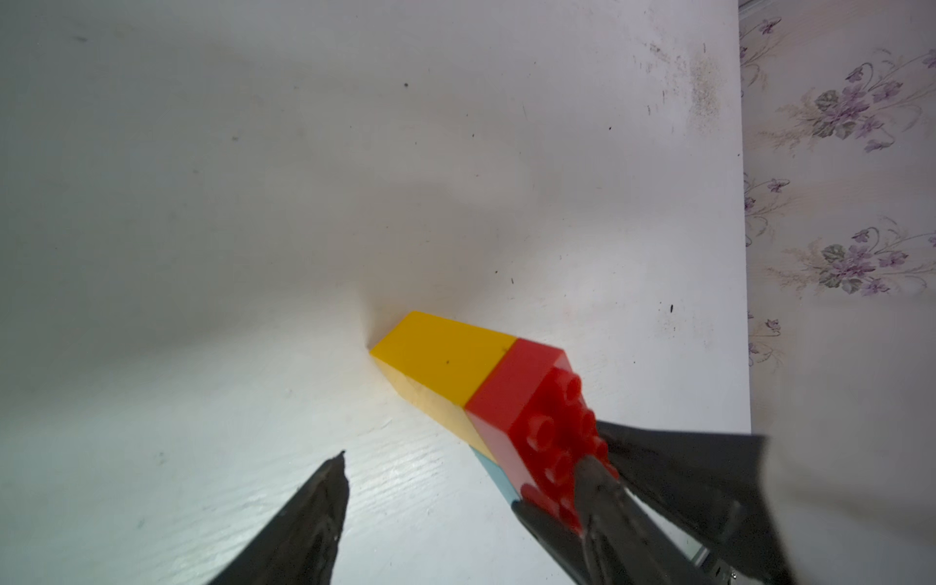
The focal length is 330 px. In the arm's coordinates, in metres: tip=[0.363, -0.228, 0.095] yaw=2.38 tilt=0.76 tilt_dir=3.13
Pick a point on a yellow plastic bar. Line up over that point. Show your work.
Yellow plastic bar: at (440, 354)
Going straight down, the gripper lands at: (364, 397)
Error right in the image ≈ 0.018 m
Error up in the image ≈ 0.025 m
Image right, in the arm's axes = (cos(yaw), sin(yaw)) = (cos(2.38), sin(2.38)) = (-0.724, 0.690)
Image up, in the arm's axes = (-sin(yaw), cos(yaw)) = (-0.690, -0.724)
Move = error right * image right + error up * image up = 0.018 * (-0.724, 0.690) + 0.025 * (-0.690, -0.724) = (-0.030, -0.006) m
Goal = tip + move = (0.363, -0.228) + (-0.030, -0.006) = (0.333, -0.234) m
Length of the move = sqrt((-0.030)^2 + (-0.006)^2) = 0.031 m
Already lined up (within 0.02 m)? 0.031 >= 0.02, so no
